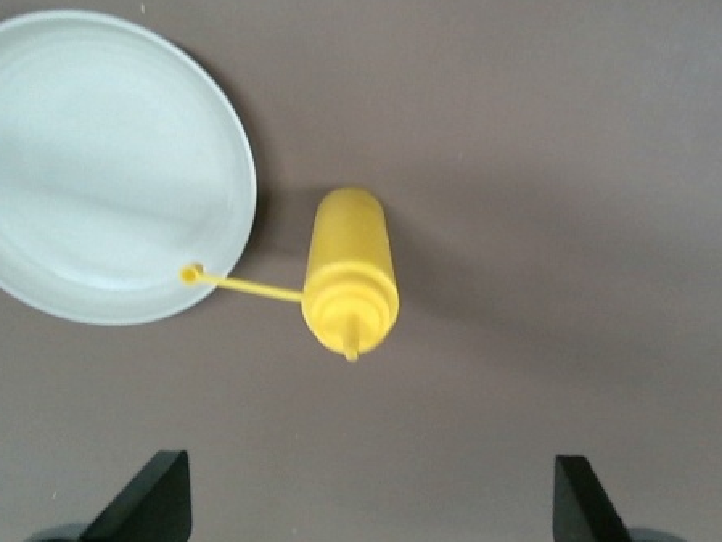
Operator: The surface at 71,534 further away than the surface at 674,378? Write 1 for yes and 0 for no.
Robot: 0
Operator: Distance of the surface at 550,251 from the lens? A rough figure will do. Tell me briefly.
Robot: Roughly 0.44 metres from the viewpoint.
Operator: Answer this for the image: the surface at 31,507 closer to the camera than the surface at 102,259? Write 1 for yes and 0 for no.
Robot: 0
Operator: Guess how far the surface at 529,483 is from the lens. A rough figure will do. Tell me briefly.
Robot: Maybe 0.52 metres.
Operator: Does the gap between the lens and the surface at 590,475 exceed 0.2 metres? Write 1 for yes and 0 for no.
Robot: 0
